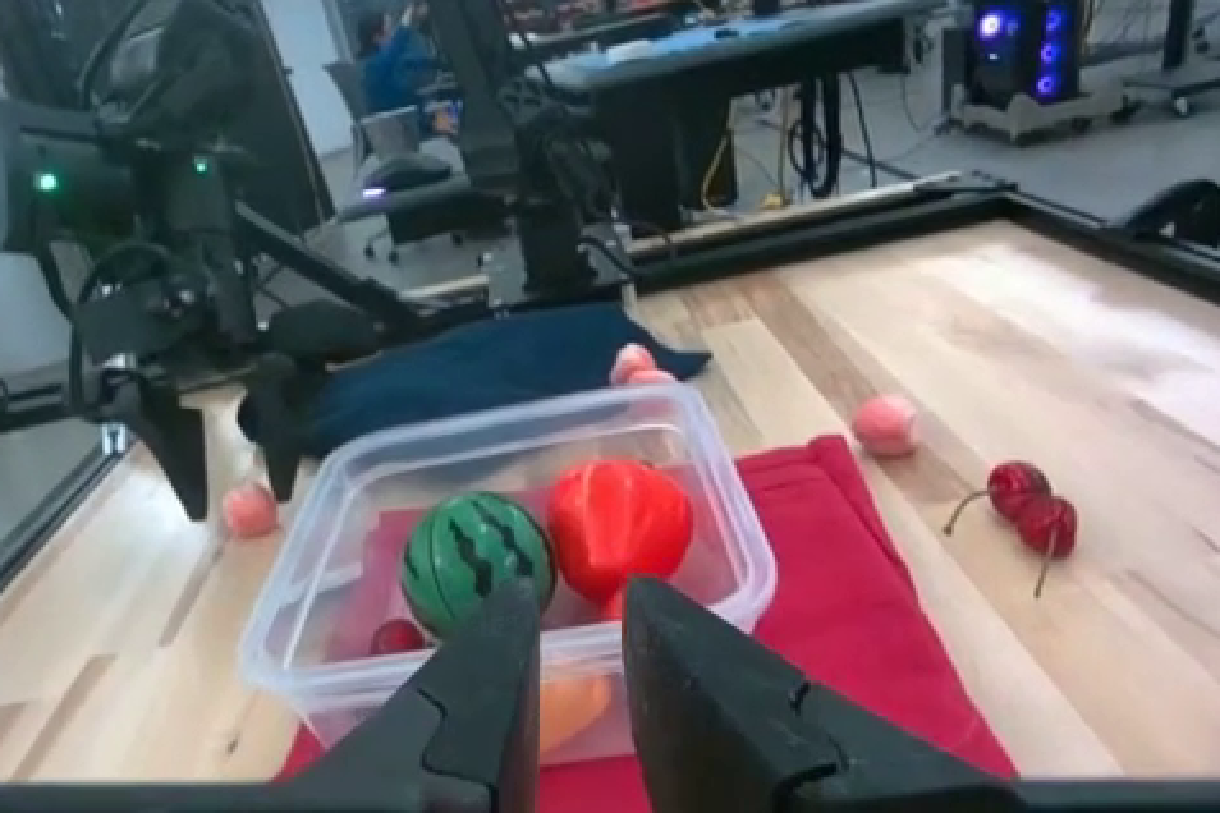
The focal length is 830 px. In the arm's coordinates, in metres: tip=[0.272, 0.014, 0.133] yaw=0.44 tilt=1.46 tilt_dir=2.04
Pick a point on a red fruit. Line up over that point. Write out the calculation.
Red fruit: at (620, 522)
Going straight down, the gripper lands: below the picture
Error right in the picture ≈ 0.017 m
Error up in the picture ≈ 0.188 m
Picture right, in the arm's axes = (cos(yaw), sin(yaw)) = (cos(0.44), sin(0.44)) = (0.905, 0.426)
Picture up, in the arm's axes = (-sin(yaw), cos(yaw)) = (-0.426, 0.905)
Move = error right × picture right + error up × picture up = 0.017 × (0.905, 0.426) + 0.188 × (-0.426, 0.905) = (-0.065, 0.177) m
New position = tip + move = (0.272, 0.014) + (-0.065, 0.177) = (0.207, 0.191) m
Length of the move = √((-0.065)² + 0.177²) = 0.189 m
Lined up before the move (within 0.02 m)? 0.189 ≥ 0.02, so no
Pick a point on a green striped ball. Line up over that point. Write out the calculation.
Green striped ball: at (479, 553)
Going straight down, the gripper lands: below the picture
Error right in the picture ≈ -0.037 m
Error up in the picture ≈ 0.171 m
Picture right, in the arm's axes = (cos(yaw), sin(yaw)) = (cos(0.44), sin(0.44)) = (0.905, 0.426)
Picture up, in the arm's axes = (-sin(yaw), cos(yaw)) = (-0.426, 0.905)
Move = error right × picture right + error up × picture up = -0.037 × (0.905, 0.426) + 0.171 × (-0.426, 0.905) = (-0.106, 0.139) m
New position = tip + move = (0.272, 0.014) + (-0.106, 0.139) = (0.166, 0.153) m
Length of the move = √((-0.106)² + 0.139²) = 0.175 m
Lined up before the move (within 0.02 m)? 0.175 ≥ 0.02, so no
